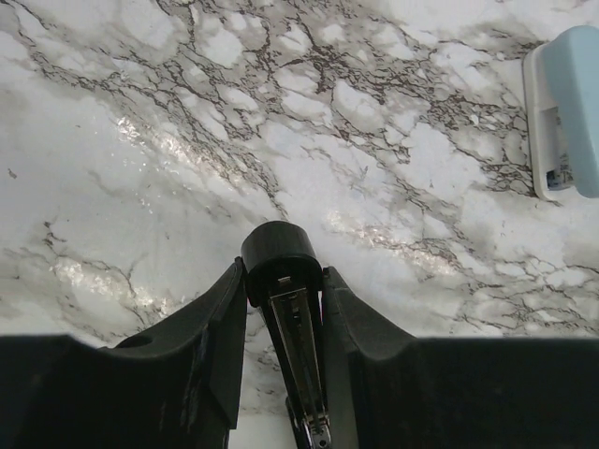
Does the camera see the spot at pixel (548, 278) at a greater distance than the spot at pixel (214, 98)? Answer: Yes
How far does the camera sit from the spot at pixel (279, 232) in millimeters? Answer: About 158 mm
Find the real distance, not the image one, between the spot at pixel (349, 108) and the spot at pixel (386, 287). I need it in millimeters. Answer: About 120 mm
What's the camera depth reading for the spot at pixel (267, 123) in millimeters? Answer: About 226 mm
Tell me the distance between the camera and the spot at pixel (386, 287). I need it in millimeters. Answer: About 246 mm
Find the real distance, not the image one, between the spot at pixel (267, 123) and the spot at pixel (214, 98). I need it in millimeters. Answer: About 34 mm
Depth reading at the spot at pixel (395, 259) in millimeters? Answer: About 246 mm
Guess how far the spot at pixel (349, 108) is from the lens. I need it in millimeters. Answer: About 234 mm
